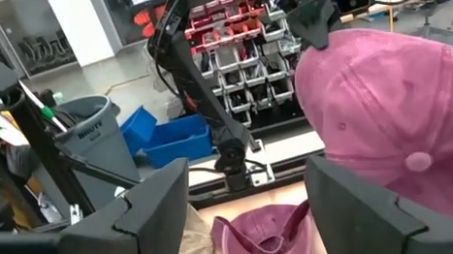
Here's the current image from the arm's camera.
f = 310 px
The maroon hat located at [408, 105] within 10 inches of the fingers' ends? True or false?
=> True
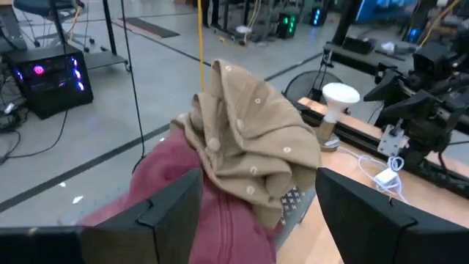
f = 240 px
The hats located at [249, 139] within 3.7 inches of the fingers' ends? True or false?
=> False
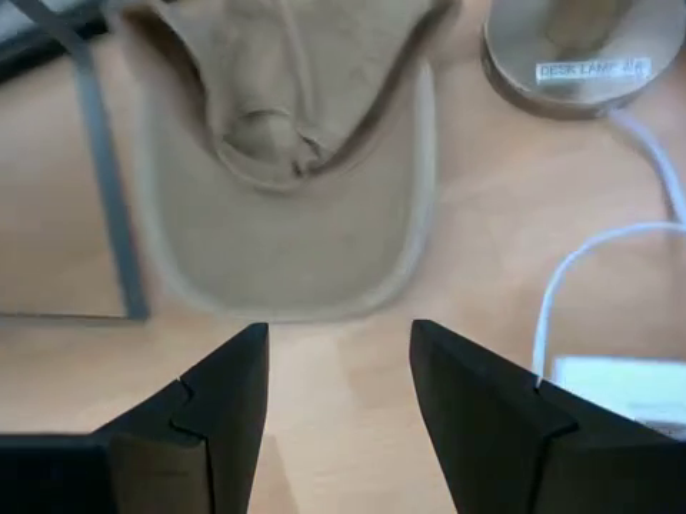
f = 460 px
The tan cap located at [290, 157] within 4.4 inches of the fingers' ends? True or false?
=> False
